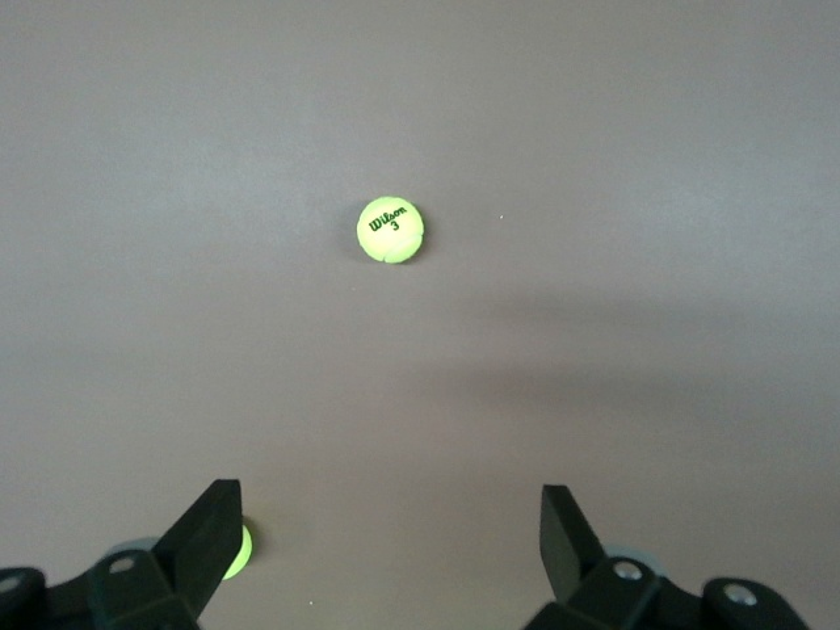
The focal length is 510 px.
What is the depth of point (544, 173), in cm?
55.9
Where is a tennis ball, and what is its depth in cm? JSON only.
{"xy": [389, 230], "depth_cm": 50.6}
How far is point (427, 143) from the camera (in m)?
0.553
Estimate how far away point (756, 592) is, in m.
0.108
